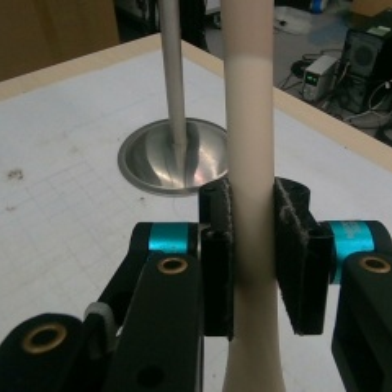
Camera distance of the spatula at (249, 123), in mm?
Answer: 87 mm
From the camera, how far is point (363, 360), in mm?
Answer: 63 mm
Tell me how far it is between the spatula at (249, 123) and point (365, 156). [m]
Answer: 0.399 m
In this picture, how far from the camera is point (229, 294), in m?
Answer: 0.078 m
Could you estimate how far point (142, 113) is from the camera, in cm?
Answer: 50.3 cm
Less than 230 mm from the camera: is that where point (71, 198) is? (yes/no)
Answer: No
